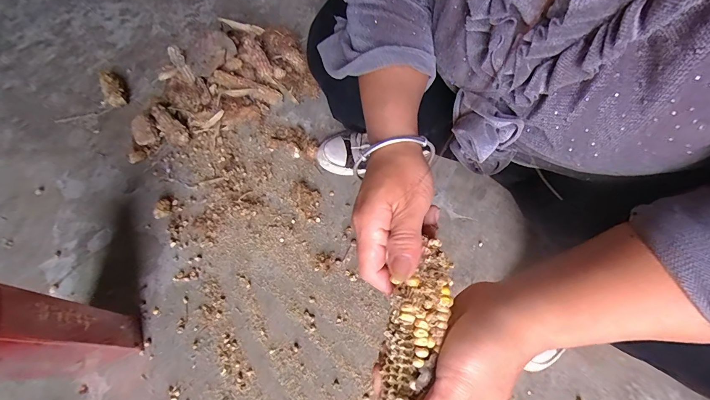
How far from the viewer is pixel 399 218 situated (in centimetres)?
20.8

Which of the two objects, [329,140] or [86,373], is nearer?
[86,373]

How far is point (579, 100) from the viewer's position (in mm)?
187

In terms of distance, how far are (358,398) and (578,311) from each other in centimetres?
36.7

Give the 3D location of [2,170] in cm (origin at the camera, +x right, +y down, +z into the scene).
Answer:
(-64.1, -5.3, 58.4)

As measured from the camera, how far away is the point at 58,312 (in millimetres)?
338

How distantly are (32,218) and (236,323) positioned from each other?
15.73 inches

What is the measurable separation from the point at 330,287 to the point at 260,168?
269 millimetres

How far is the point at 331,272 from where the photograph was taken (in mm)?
539

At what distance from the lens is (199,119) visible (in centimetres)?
61.8

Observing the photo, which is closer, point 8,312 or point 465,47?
point 465,47

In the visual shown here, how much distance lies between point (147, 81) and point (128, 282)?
1.592 ft

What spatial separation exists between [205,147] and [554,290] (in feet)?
2.090

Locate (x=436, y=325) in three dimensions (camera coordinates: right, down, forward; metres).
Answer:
(0.049, 0.075, 0.197)

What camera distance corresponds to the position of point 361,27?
268 mm

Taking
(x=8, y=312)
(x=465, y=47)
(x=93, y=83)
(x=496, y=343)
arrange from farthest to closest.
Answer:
(x=93, y=83), (x=8, y=312), (x=465, y=47), (x=496, y=343)

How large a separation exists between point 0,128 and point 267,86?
525mm

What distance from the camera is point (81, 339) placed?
1.183 feet

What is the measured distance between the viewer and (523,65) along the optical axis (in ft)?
0.646

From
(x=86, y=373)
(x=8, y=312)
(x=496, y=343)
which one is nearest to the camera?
(x=496, y=343)

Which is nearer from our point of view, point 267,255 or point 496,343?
point 496,343

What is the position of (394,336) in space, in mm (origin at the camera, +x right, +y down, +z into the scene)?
(24, 85, 203)

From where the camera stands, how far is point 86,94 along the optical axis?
710 millimetres
